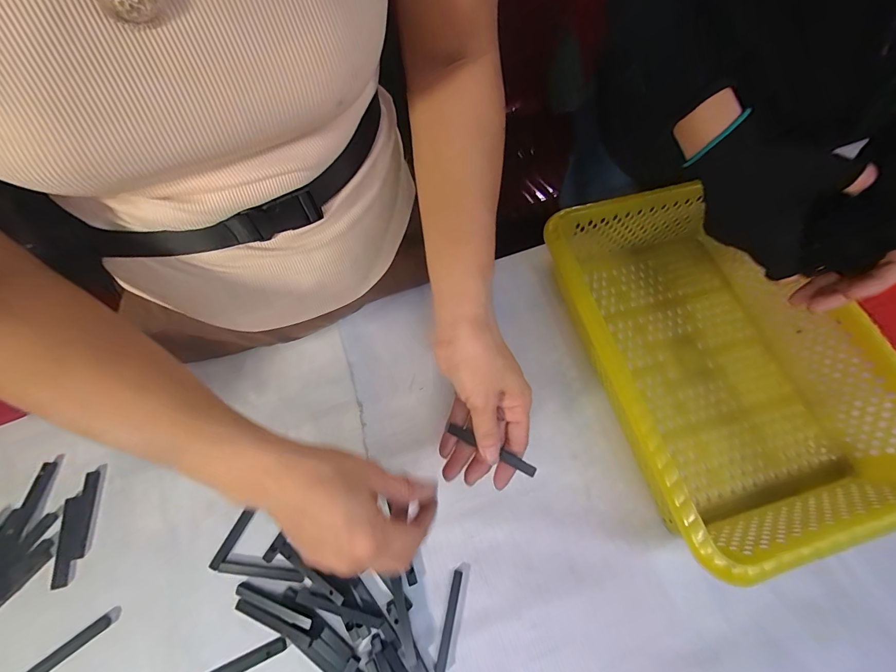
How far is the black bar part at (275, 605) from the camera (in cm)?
33.7
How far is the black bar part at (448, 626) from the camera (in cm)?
33.8
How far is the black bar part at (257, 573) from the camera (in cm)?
35.3
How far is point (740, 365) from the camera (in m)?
0.344
